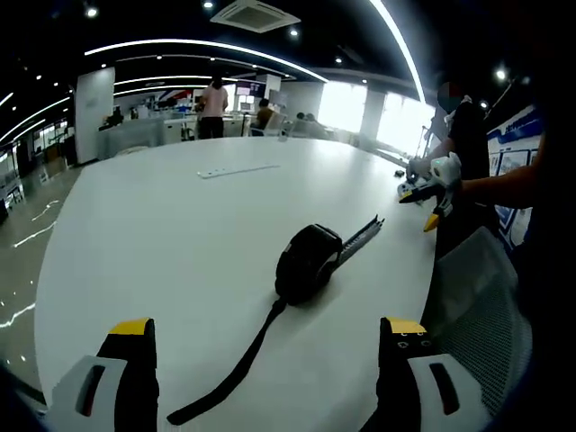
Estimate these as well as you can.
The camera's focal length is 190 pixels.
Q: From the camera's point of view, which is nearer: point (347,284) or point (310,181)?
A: Point (347,284).
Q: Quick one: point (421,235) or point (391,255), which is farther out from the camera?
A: Point (421,235).
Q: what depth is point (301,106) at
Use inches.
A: 218.8 in.
